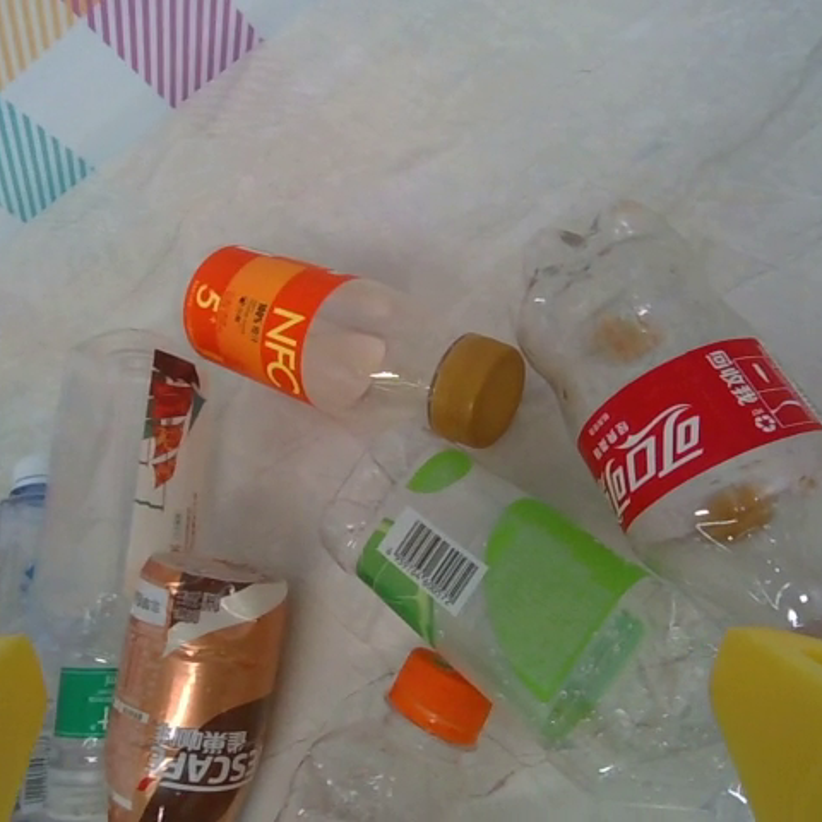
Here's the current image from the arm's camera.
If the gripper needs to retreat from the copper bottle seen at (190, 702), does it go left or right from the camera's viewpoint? right
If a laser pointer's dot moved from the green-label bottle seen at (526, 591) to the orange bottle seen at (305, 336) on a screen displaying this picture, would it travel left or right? left
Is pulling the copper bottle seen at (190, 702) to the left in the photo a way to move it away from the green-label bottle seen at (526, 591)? yes
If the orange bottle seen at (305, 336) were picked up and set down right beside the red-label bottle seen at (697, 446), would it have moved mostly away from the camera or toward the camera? toward the camera
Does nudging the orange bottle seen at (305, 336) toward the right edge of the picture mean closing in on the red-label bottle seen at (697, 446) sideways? yes
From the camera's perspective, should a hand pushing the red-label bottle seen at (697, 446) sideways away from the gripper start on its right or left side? left
